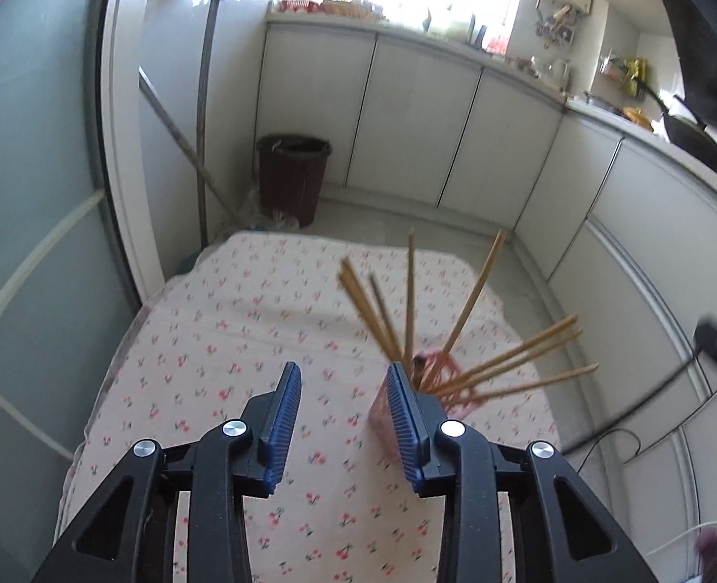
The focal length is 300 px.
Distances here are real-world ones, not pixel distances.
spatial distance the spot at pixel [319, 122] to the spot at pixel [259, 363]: 39.1 inches
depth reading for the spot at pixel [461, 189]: 47.1 inches
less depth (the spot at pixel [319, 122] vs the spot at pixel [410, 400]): The spot at pixel [410, 400]
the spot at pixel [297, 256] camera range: 20.4 inches
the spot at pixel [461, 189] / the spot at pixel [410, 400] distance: 49.8 inches
